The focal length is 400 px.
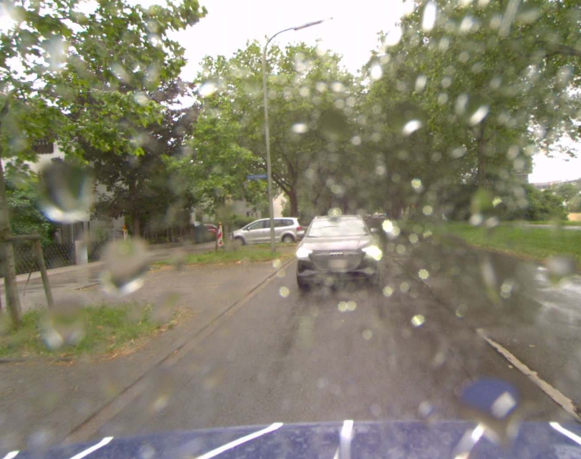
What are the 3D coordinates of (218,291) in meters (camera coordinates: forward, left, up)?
(9.96, 1.61, -1.46)

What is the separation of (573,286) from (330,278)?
511cm

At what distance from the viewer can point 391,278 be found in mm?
10148

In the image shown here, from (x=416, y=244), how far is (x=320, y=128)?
12.5m

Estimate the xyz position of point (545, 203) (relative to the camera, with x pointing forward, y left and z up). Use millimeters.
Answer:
(47230, -32829, 3336)

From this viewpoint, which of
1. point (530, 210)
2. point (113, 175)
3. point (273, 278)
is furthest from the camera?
point (530, 210)

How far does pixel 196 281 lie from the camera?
12176 mm

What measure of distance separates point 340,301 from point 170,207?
19.4 m

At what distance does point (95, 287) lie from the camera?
11.8m

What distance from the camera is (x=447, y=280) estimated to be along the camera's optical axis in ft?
30.5

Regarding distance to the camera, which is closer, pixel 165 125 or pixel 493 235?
pixel 493 235

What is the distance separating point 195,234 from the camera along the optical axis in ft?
99.8

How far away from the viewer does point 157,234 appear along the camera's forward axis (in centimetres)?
2560

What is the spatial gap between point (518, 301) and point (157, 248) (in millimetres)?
21464

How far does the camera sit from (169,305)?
8551mm

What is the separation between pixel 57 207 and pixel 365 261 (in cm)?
2143

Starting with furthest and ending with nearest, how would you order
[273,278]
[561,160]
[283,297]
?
[561,160] → [273,278] → [283,297]

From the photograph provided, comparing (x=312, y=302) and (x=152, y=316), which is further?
(x=312, y=302)

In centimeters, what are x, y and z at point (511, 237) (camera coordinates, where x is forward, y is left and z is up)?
(1695, -1006, -39)

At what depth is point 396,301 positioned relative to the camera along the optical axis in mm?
7486

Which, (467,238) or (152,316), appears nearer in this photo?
(152,316)

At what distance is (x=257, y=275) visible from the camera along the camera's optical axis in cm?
1210

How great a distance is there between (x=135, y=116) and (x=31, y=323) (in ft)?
12.7
